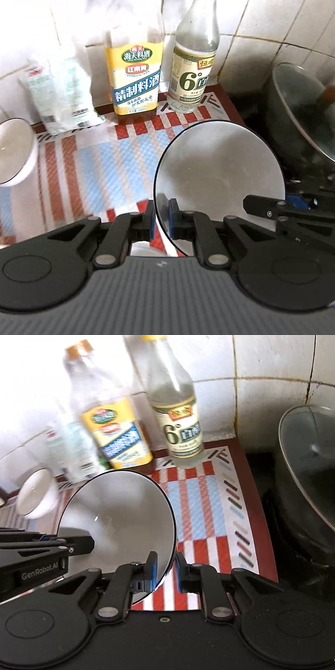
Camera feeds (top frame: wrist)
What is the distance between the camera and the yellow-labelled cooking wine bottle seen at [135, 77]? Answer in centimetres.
23.6
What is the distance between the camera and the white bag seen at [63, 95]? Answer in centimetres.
25.0
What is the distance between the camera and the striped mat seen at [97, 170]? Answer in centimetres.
29.1
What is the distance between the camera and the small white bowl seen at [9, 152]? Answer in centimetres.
25.5
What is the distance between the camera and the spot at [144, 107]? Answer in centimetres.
30.0
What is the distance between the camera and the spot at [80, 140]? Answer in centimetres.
30.7
